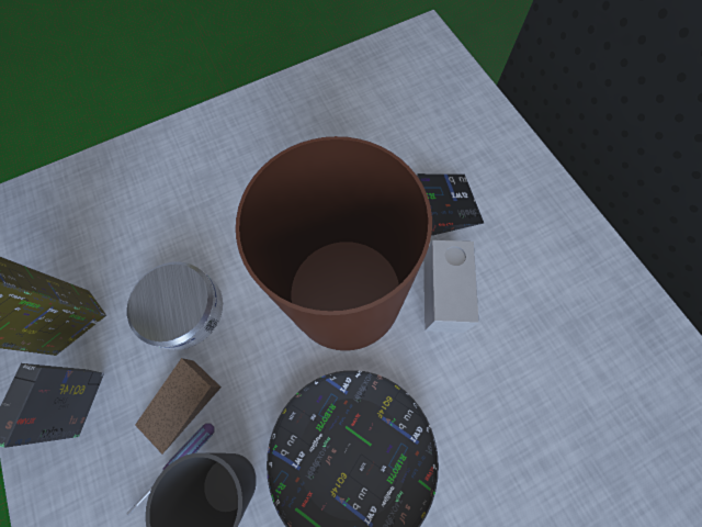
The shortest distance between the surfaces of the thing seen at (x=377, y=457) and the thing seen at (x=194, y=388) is 67 mm.
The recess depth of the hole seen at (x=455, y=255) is 3 mm.
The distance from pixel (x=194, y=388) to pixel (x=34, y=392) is 119 mm.
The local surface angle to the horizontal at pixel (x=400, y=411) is 26°.
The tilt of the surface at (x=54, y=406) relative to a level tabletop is 90°.
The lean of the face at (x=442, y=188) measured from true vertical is 67°.
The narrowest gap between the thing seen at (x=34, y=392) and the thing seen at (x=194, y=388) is 48 mm.
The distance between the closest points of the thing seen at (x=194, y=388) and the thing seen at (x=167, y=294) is 13 mm.
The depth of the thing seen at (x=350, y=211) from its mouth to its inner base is 173 mm.
